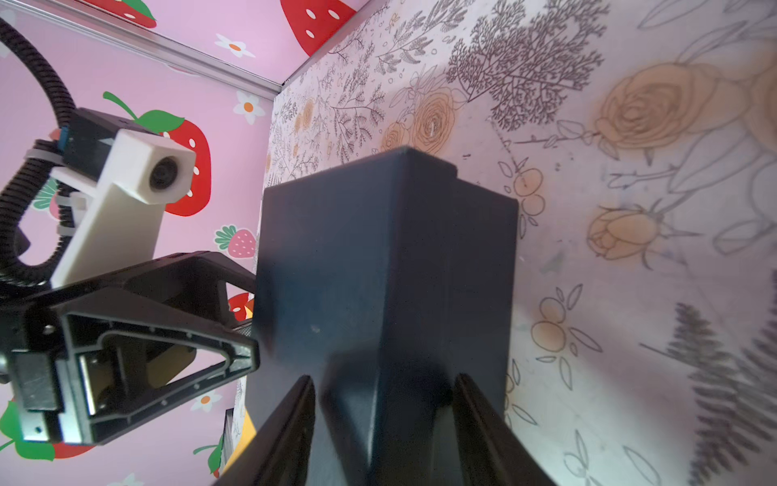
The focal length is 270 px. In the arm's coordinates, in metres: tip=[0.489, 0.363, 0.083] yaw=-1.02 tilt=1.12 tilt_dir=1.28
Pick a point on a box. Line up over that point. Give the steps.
Box: at (336, 252)
Spot straight below the gripper: (381, 392)
Error right in the picture ≈ -0.003 m
Error up in the picture ≈ 0.044 m
Picture right, in the arm's axes = (cos(yaw), sin(yaw)) = (cos(-1.02), sin(-1.02)) = (0.523, -0.852)
Picture up, in the arm's axes = (-sin(yaw), cos(yaw)) = (0.852, 0.523)
Move = error right × picture right + error up × picture up = -0.003 × (0.523, -0.852) + 0.044 × (0.852, 0.523) = (0.036, 0.026) m
Target = tip + move = (0.489, 0.363) + (0.036, 0.026) = (0.525, 0.389) m
Length of the move = √(0.036² + 0.026²) = 0.044 m
Lined up before moving (within 0.02 m)? 0.044 ≥ 0.02, so no
